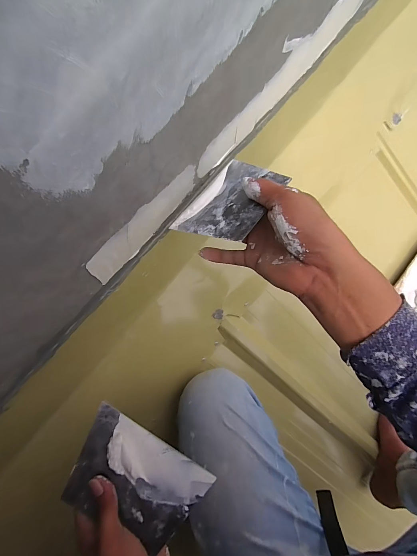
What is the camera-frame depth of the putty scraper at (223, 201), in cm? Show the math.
Opposite edges: (170, 229), (290, 178)
Actual span across the line of sight ≈ 13.1 cm
Span in pixels = √((290 − 170)² + (229 − 178)²) = 130 px
Focal length ≈ 270 px
Depth = focal length × actual span ÷ span in pixels = 270 × 13.1 ÷ 130 = 27.2 cm
